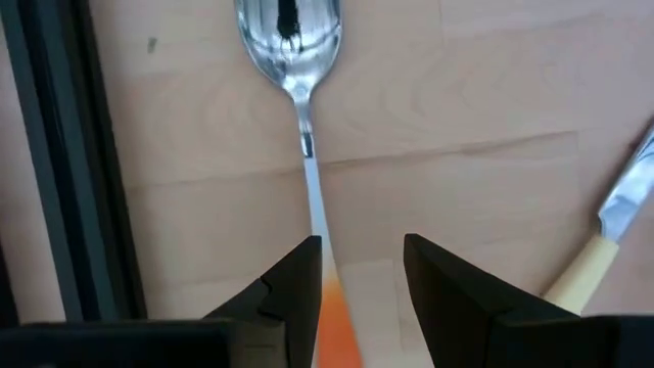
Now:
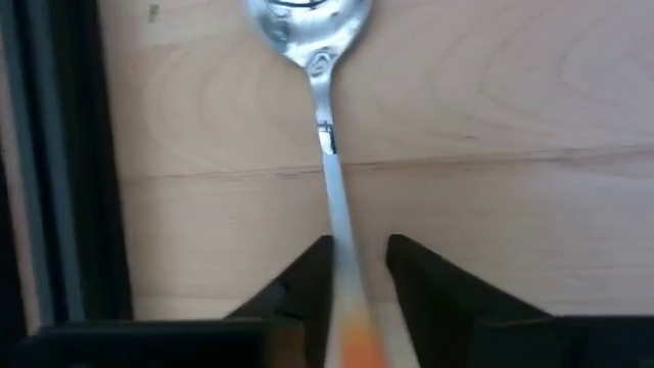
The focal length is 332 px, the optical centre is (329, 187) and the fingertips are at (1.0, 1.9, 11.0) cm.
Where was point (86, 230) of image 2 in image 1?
[109, 237]
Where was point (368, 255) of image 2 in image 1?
[339, 236]
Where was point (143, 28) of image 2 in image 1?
[143, 58]
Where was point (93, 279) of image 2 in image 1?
[117, 279]
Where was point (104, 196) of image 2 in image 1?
[117, 206]
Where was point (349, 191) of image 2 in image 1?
[324, 186]
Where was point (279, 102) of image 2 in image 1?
[269, 119]
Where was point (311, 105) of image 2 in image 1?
[294, 120]
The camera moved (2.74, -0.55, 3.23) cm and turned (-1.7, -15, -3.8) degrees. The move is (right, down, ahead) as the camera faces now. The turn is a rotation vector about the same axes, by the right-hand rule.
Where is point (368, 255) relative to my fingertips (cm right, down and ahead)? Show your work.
Match in image 1: (339, 236)
Lens distortion: small
Corrected for the turn = (339, 236) rotated by (1.7, 15, 3.8) degrees = (425, 231)
Shift in x = 425 − 368 = 57 px
Pixels from centre = 425 − 329 = 96 px
Depth = (focal length × move right − pixels from centre × move ahead) ÷ shift = (332 × 2.74 − 96 × 3.23) ÷ 57 = (909.68 − 310.08) ÷ 57 = 599.6 ÷ 57 = 10.5 cm
Right of the camera = (x − centre x) × depth ÷ focal length = (368 − 329) × 10.5 ÷ 332 = 1.2 cm
Down from the camera = (y − centre y) × depth ÷ focal length = (255 − 187) × 10.5 ÷ 332 = 2.2 cm
Offset = (right, down, depth) − fingertips = (1.2, 2.2, 10.5) − (1.0, 1.9, 11.0) = (0.2, 0.3, -0.5) cm
Between the fingers? yes
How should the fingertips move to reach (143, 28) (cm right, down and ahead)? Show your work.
Match in image 1: (143, 58)
Lens distortion: small
Corrected for the turn = (143, 58) rotated by (1.7, 15, 3.8) degrees = (251, 51)
Shift in x = 251 − 143 = 108 px
Pixels from centre = 251 − 329 = -78 px
Depth = (focal length × move right − pixels from centre × move ahead) ÷ shift = (332 × 2.74 − (-78) × 3.23) ÷ 108 = (909.68 − (-251.94)) ÷ 108 = 1161.62 ÷ 108 = 10.8 cm
Right of the camera = (x − centre x) × depth ÷ focal length = (143 − 329) × 10.8 ÷ 332 = -6.1 cm
Down from the camera = (y − centre y) × depth ÷ focal length = (28 − 187) × 10.8 ÷ 332 = -5.2 cm
Offset = (right, down, depth) − fingertips = (-6.1, -5.2, 10.8) − (1.0, 1.9, 11.0) = (-7.1, -7.1, -0.2) cm
Between the fingers? no
